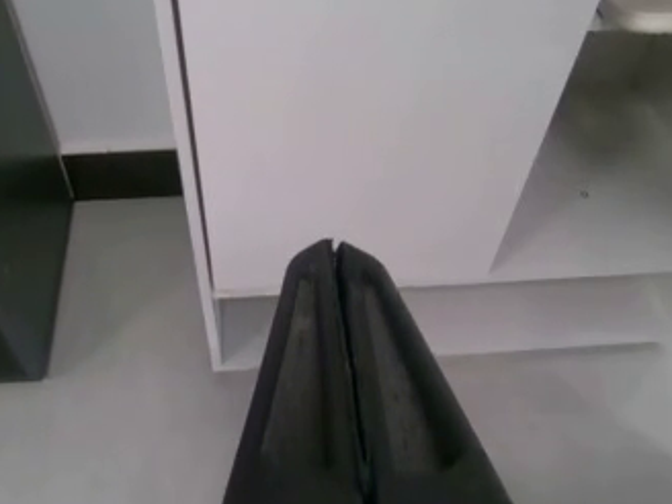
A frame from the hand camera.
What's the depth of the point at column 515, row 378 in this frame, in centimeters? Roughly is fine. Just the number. 68
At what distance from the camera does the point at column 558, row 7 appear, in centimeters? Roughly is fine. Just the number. 39
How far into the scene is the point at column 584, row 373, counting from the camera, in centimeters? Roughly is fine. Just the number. 69
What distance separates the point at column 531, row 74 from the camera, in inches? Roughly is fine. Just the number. 17
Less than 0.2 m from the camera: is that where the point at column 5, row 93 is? No.
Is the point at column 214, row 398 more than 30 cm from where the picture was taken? Yes.
